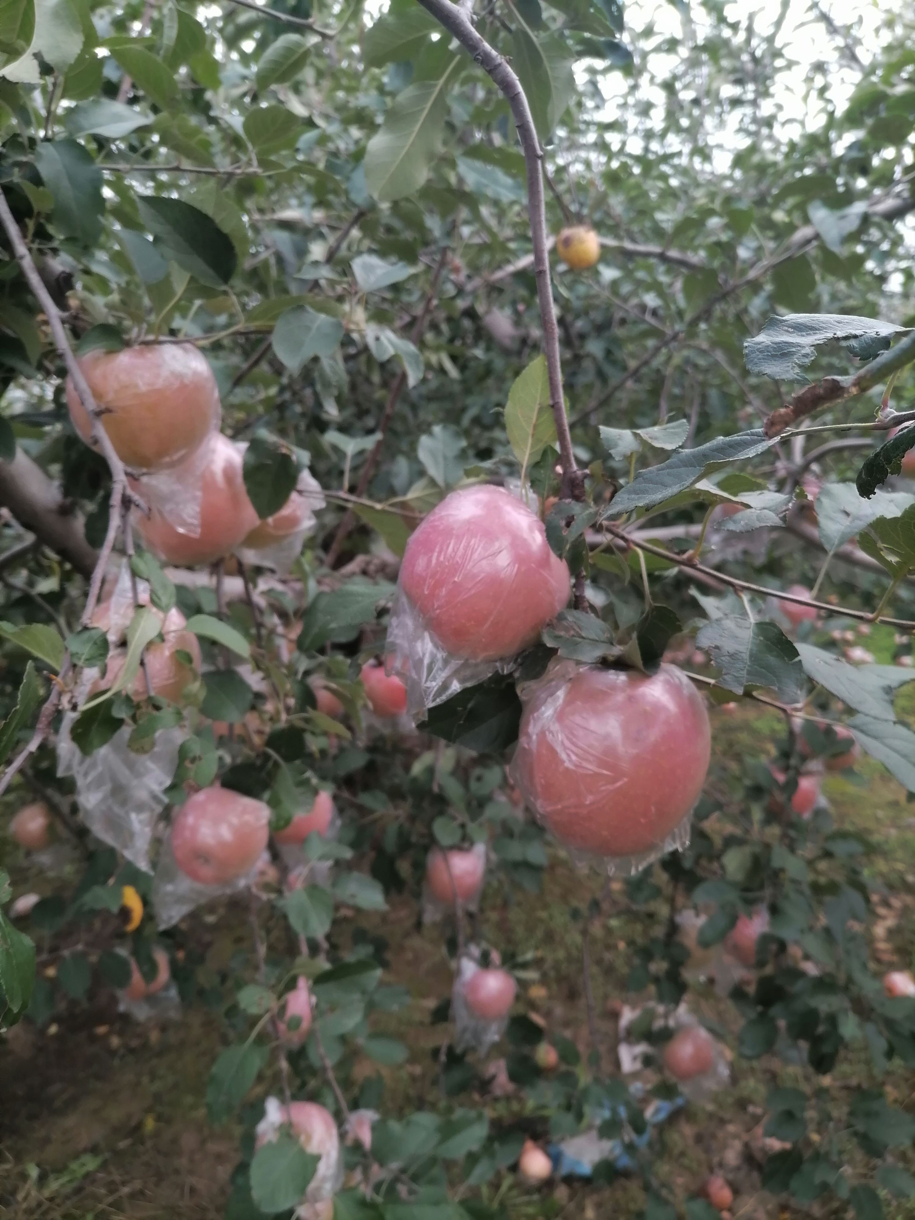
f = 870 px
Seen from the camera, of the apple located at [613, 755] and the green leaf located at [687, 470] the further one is the apple.
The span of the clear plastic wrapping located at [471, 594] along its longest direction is 11.2 cm.
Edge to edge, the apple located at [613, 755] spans 9.3 cm.
